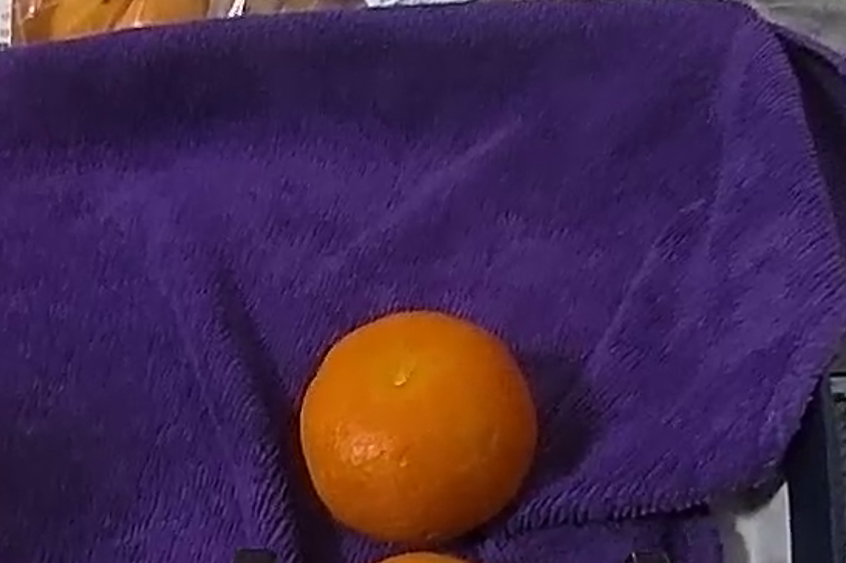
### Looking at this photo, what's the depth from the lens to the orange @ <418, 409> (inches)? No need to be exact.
6

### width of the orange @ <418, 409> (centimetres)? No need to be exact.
4

